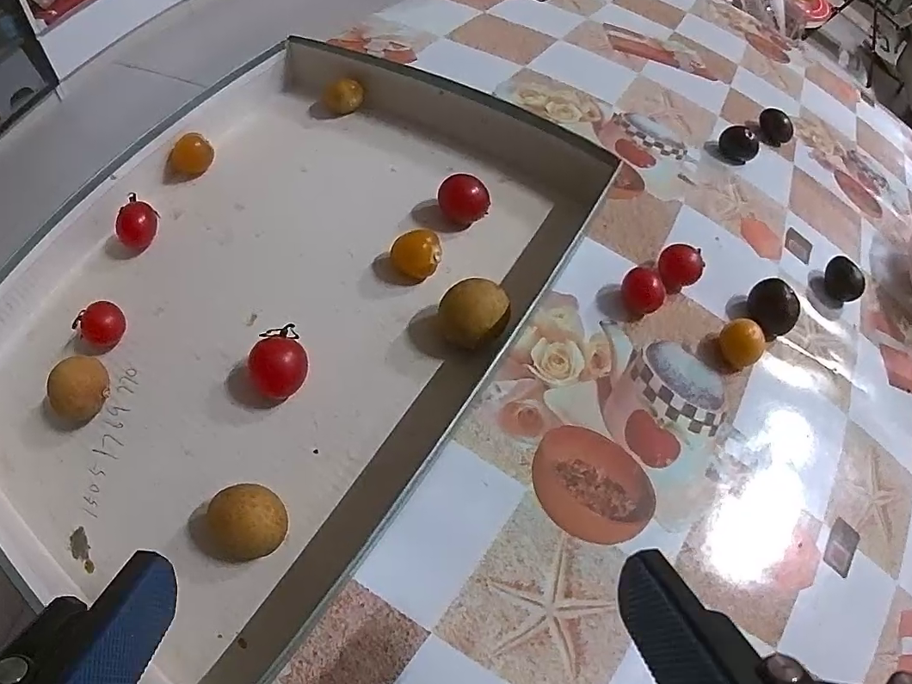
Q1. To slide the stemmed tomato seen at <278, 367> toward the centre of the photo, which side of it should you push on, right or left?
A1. left

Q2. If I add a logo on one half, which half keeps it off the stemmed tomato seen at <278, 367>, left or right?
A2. right

